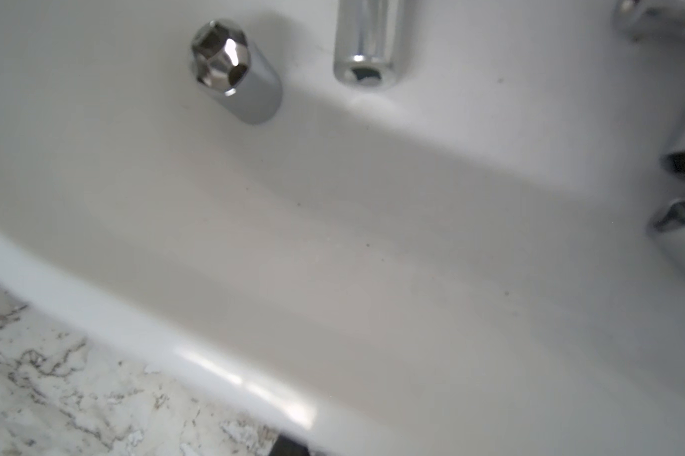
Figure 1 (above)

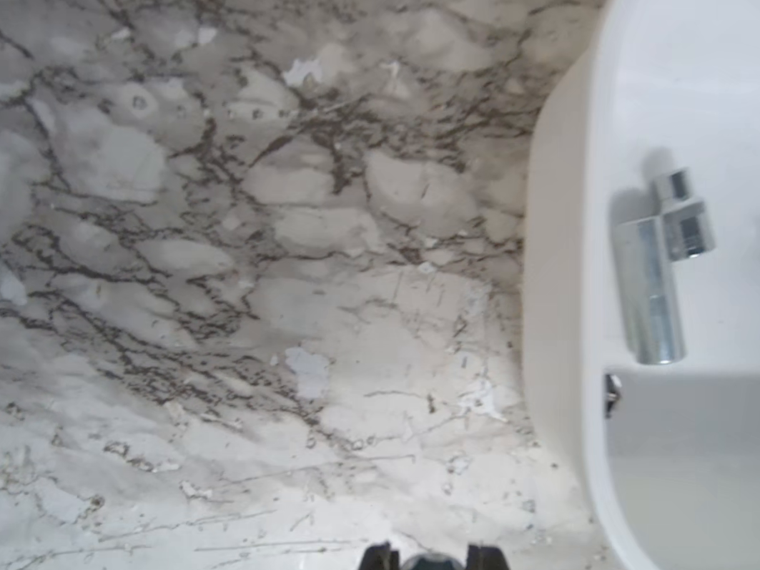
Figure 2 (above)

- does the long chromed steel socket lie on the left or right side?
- right
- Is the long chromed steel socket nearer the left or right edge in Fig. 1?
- left
